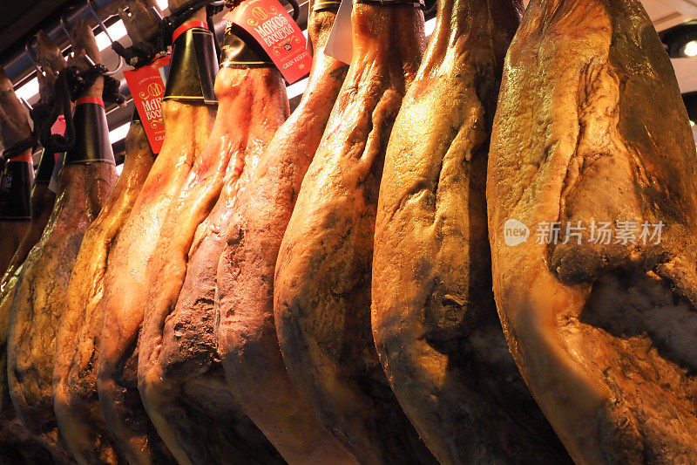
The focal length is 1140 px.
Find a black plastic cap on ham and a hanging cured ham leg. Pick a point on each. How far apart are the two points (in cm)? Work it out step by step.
Black plastic cap on ham: pixel (192, 68), depth ≈ 162.9 cm
Hanging cured ham leg: pixel (91, 294), depth ≈ 154.9 cm
Gap in the image plane ≈ 34.1 cm
Depth gap = 162.9 − 154.9 = 8.0 cm
Straight-line distance = √(gap in the image plane² + depth gap²) = √(34.1² + 8.0²) = 35.0 cm
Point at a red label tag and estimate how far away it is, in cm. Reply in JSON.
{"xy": [150, 99], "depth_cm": 172.1}
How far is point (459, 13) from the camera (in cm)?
122.5
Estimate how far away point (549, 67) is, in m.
1.09
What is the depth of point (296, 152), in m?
1.32
